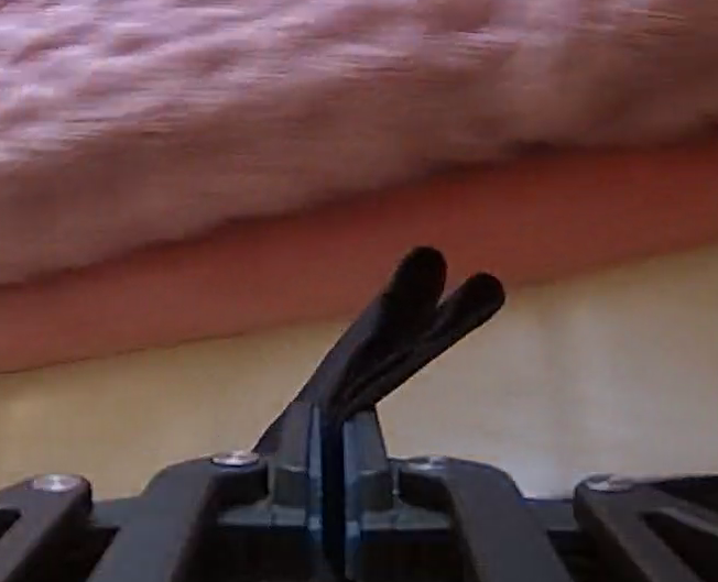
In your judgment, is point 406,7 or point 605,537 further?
point 406,7

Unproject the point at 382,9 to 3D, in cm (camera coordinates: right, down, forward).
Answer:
(1.6, -18.6, 52.6)

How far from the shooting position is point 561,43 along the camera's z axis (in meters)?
0.446

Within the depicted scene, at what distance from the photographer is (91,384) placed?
0.534 meters

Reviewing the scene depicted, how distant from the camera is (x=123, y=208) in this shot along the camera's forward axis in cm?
53.4

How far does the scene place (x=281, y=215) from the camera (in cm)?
54.2

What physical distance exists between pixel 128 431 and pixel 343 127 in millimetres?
232

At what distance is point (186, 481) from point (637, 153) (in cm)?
43.6

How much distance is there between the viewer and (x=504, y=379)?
439 millimetres

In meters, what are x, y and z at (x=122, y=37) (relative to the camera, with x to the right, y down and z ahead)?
(-0.192, -0.203, 0.628)

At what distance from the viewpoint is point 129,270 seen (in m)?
0.559

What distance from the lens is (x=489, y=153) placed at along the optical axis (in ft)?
1.598

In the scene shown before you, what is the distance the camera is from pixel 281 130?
50.2 centimetres

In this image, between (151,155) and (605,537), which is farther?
(151,155)

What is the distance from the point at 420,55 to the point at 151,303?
9.42 inches

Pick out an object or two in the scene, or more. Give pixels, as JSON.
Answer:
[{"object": "pants", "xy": [399, 335]}]

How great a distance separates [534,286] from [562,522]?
39.1 cm

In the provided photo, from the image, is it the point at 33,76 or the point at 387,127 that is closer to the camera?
the point at 387,127
